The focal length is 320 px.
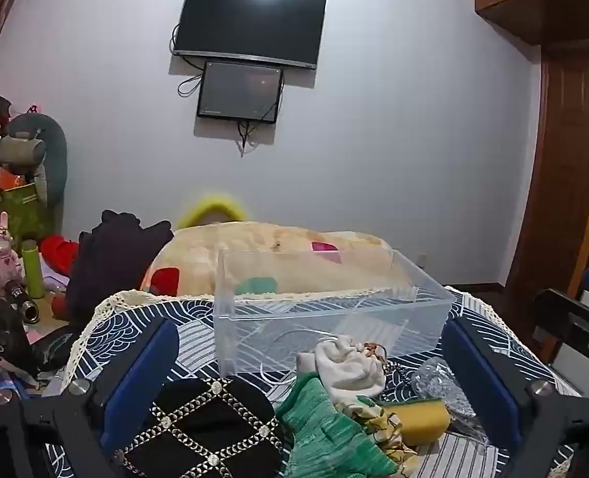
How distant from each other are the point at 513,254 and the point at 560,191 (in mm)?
644

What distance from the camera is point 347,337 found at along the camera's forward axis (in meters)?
0.258

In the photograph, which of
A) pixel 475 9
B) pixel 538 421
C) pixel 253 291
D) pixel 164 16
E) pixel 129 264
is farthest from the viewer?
pixel 475 9

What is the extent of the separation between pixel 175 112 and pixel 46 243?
2.973 ft

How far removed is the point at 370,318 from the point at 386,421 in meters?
0.120

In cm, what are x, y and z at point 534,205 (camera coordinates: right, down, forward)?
(175.5, -23.6, 183.4)

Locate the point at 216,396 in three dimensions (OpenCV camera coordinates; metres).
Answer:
(-0.058, 0.114, 0.205)

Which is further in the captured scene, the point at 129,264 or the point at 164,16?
the point at 164,16

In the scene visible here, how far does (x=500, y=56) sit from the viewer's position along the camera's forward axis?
1.615 metres

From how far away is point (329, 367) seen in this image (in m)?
0.237

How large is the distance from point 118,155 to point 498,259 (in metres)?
2.683

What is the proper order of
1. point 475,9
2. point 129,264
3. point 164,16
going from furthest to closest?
point 475,9
point 164,16
point 129,264

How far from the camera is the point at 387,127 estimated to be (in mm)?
1650

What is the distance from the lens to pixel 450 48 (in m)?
1.551

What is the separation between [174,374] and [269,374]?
0.098 meters

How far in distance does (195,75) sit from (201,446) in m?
1.615

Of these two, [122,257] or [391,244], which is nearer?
[122,257]

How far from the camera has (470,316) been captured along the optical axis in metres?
0.375

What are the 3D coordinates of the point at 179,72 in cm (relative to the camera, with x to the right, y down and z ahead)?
(-59.4, -83.3, 137.6)

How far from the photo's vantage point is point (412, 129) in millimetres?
1676

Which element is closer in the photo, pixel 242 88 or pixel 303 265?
pixel 303 265

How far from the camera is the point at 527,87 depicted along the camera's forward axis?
1.721 m

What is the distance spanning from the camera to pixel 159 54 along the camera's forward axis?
1.321 m
